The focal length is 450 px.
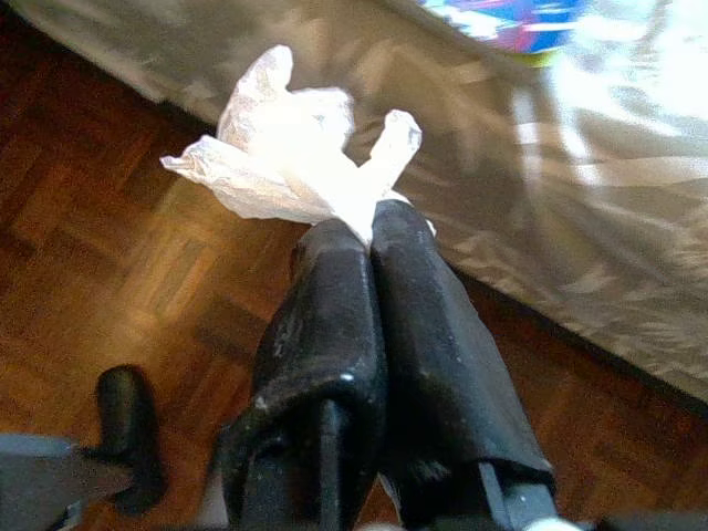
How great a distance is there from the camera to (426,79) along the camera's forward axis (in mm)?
260

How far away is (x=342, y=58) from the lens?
0.881ft

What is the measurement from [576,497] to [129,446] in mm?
660

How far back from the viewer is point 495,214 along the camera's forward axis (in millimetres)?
329

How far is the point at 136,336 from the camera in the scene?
651 mm

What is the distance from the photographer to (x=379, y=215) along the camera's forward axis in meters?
0.084

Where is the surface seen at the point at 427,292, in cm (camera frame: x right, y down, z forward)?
(1.0, 0.4, 6.1)

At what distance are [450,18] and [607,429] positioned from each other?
2.264 feet

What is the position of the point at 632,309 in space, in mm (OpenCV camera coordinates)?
(227, 38, 359)

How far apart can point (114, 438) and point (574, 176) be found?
0.630 m

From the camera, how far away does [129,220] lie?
0.657 m

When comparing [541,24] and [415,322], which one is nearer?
[415,322]

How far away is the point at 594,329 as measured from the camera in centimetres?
43.6

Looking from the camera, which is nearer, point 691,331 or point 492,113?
point 492,113

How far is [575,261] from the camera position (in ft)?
1.086

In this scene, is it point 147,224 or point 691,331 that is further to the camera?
point 147,224

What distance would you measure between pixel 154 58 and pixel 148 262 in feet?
1.100
